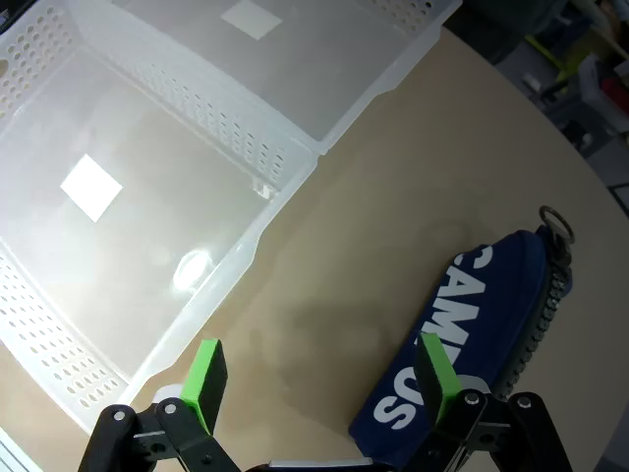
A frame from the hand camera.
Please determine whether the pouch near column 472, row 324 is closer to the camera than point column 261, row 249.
yep
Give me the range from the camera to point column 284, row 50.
around 28.6 centimeters
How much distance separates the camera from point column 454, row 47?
around 32.1 centimeters
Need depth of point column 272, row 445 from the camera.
around 23.8 centimeters
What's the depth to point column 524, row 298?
around 19.2 centimeters
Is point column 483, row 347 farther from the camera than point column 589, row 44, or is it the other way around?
point column 589, row 44
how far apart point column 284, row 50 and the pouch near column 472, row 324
around 27.0 centimeters
